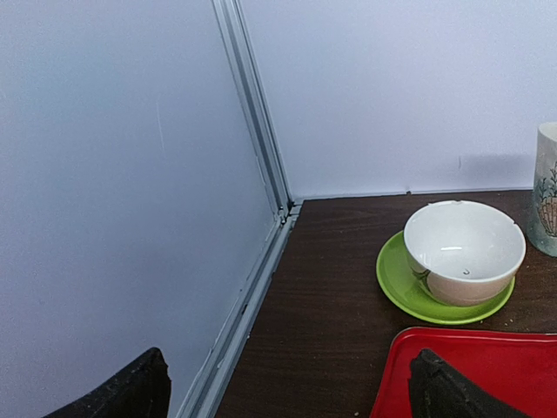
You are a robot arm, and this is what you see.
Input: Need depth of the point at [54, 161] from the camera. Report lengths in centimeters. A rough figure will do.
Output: about 15 cm
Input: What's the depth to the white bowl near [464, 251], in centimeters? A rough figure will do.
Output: about 27 cm
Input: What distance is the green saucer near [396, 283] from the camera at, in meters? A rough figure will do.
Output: about 0.27 m
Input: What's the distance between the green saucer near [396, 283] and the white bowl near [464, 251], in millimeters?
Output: about 83 mm
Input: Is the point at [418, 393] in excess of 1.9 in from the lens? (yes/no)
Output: yes
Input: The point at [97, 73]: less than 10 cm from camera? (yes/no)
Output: no
